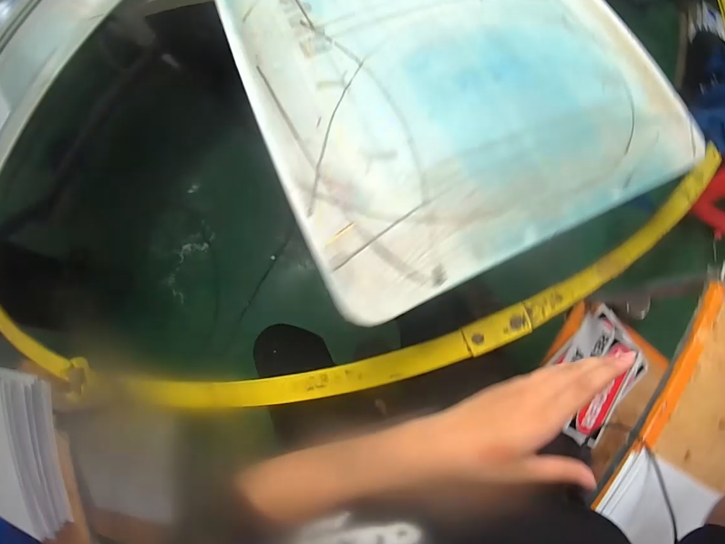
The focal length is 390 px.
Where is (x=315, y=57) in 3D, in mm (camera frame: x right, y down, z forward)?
(-77, -293, 482)

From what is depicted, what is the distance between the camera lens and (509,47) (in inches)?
18.27

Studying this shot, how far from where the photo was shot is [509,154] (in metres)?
0.44

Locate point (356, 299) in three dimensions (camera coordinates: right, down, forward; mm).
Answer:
(-7, 29, 427)

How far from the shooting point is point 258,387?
1.903 ft

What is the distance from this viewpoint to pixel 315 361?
2.958 feet

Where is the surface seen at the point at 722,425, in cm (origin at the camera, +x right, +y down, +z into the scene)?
(62.1, 26.2, 43.2)

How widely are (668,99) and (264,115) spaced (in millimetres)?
590

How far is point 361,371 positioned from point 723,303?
24.73 inches

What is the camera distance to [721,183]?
928 millimetres

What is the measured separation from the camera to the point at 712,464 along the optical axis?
0.43 metres

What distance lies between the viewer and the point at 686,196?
1.820 ft

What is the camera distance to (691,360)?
458mm

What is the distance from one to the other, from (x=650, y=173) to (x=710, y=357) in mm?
343

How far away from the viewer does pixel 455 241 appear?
428 mm
